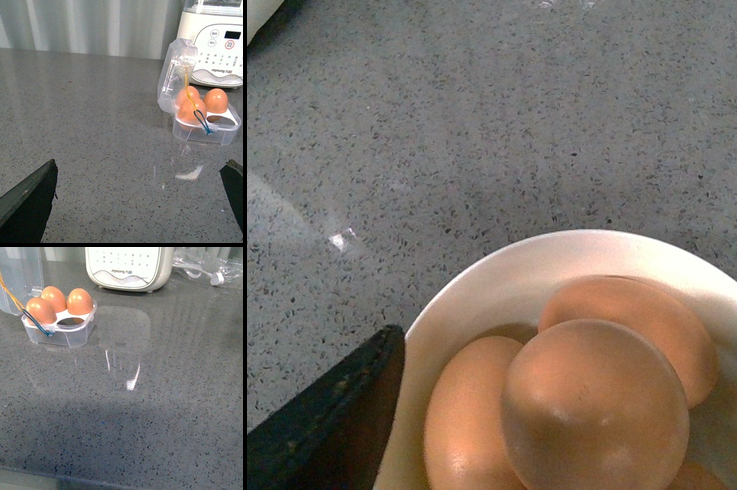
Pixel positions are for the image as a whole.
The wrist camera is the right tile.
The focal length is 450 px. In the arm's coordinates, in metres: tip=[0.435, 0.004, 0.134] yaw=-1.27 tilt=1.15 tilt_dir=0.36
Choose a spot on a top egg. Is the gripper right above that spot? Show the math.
Top egg: at (596, 408)
Spot straight below the gripper: (564, 341)
Gap right in the image ≈ 0.005 m
Gap up in the image ≈ -0.017 m
Image right, in the arm's axes = (cos(yaw), sin(yaw)) = (cos(-1.27), sin(-1.27)) = (0.296, -0.955)
Image up, in the arm's axes = (-sin(yaw), cos(yaw)) = (0.955, 0.296)
Move = gap right × image right + gap up × image up = 0.005 × (0.296, -0.955) + (-0.017) × (0.955, 0.296) = (-0.015, -0.010) m
Goal = tip + move = (0.435, 0.004) + (-0.015, -0.010) = (0.420, -0.006) m
Length of the move = √((-0.015)² + (-0.010)²) = 0.018 m
Lined up (within 0.02 m)? 0.018 < 0.02, so yes
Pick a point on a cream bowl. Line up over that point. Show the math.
Cream bowl: at (495, 290)
Spot straight below the gripper: (564, 341)
Gap right in the image ≈ -0.022 m
Gap up in the image ≈ 0.029 m
Image right, in the arm's axes = (cos(yaw), sin(yaw)) = (cos(-1.27), sin(-1.27)) = (0.296, -0.955)
Image up, in the arm's axes = (-sin(yaw), cos(yaw)) = (0.955, 0.296)
Move = gap right × image right + gap up × image up = -0.022 × (0.296, -0.955) + 0.029 × (0.955, 0.296) = (0.021, 0.030) m
Goal = tip + move = (0.435, 0.004) + (0.021, 0.030) = (0.456, 0.034) m
Length of the move = √(0.021² + 0.030²) = 0.037 m
Lined up before the move (within 0.02 m)? 0.037 ≥ 0.02, so no
